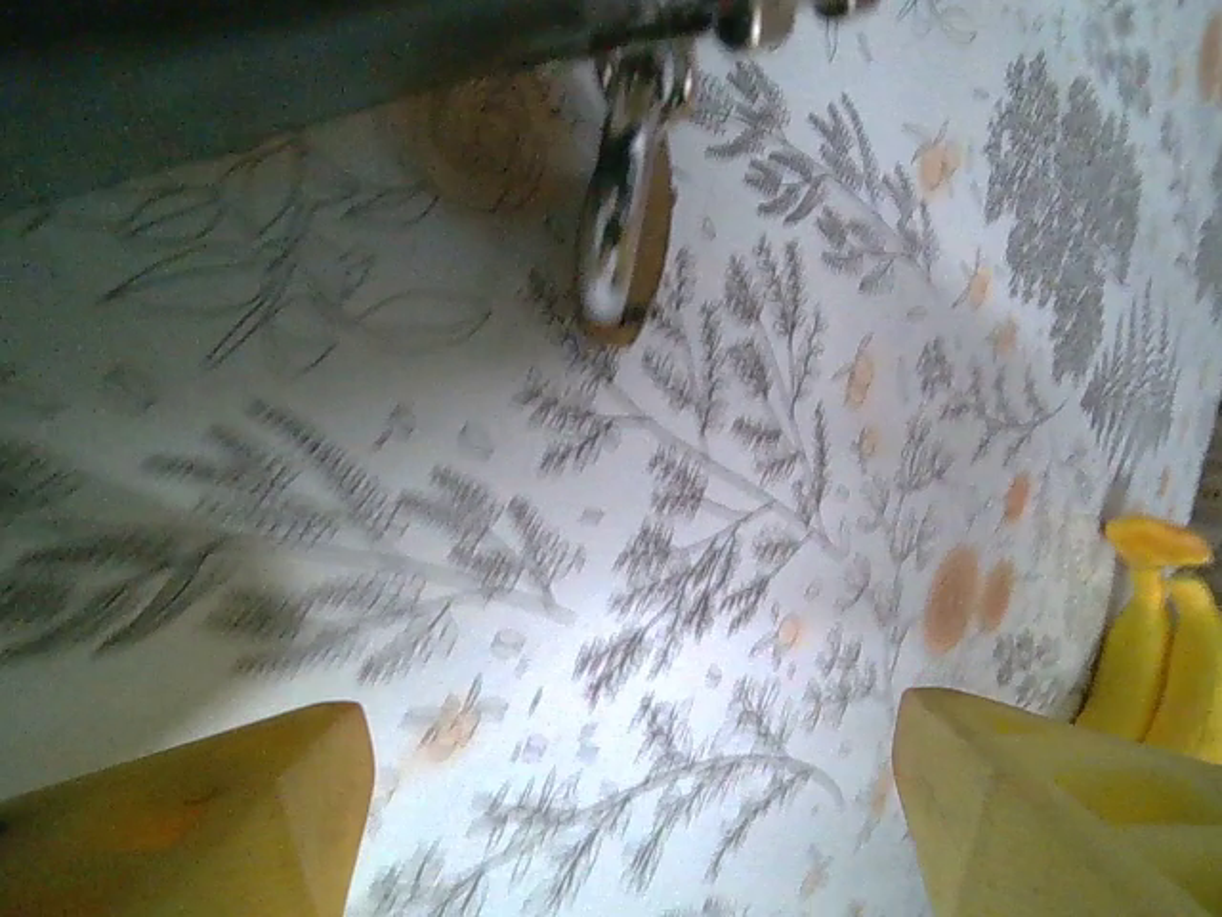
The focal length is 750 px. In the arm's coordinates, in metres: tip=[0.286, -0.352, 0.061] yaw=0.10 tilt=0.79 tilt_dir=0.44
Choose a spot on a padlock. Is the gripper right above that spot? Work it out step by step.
Padlock: pixel (625, 222)
Spot straight below the gripper: (456, 631)
Gap right in the picture ≈ 0.016 m
Gap up in the picture ≈ 0.064 m
Picture right, in the arm's axes = (cos(yaw), sin(yaw)) = (cos(0.10), sin(0.10)) = (0.995, 0.100)
Picture up, in the arm's axes = (-sin(yaw), cos(yaw)) = (-0.100, 0.995)
Move = gap right * picture right + gap up * picture up = 0.016 * (0.995, 0.100) + 0.064 * (-0.100, 0.995) = (0.010, 0.065) m
Target = tip + move = (0.286, -0.352) + (0.010, 0.065) = (0.296, -0.287) m
Length of the move = sqrt(0.010^2 + 0.065^2) = 0.066 m
Lined up (within 0.02 m)? 0.066 >= 0.02, so no
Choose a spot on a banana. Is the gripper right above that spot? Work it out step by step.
Banana: pixel (1156, 650)
Spot straight below the gripper: (456, 631)
Gap right in the picture ≈ 0.372 m
Gap up in the picture ≈ -0.124 m
Picture right, in the arm's axes = (cos(yaw), sin(yaw)) = (cos(0.10), sin(0.10)) = (0.995, 0.100)
Picture up, in the arm's axes = (-sin(yaw), cos(yaw)) = (-0.100, 0.995)
Move = gap right * picture right + gap up * picture up = 0.372 * (0.995, 0.100) + (-0.124) * (-0.100, 0.995) = (0.383, -0.086) m
Target = tip + move = (0.286, -0.352) + (0.383, -0.086) = (0.669, -0.438) m
Length of the move = sqrt(0.383^2 + (-0.086)^2) = 0.393 m
Lined up (within 0.02 m)? 0.393 >= 0.02, so no
